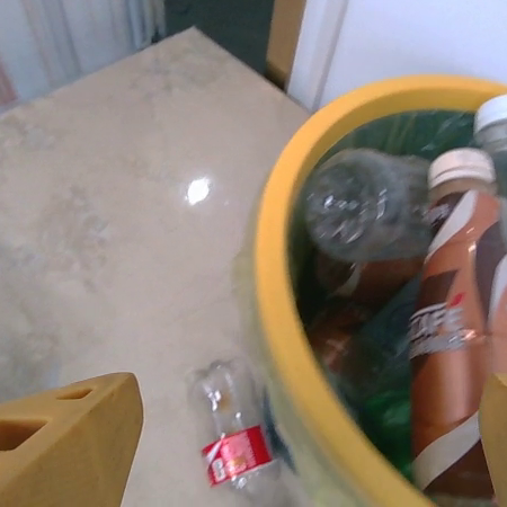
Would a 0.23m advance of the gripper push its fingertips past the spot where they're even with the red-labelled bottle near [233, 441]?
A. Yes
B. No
A.
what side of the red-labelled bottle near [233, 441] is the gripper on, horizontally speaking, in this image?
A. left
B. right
B.
